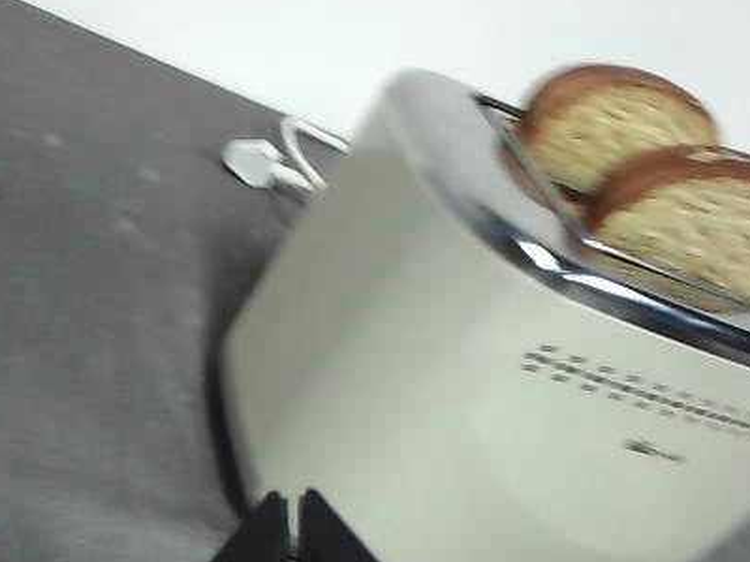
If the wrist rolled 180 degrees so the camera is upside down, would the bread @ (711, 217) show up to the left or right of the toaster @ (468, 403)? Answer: Left.
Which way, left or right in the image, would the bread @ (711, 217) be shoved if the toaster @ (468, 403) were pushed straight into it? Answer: Right.
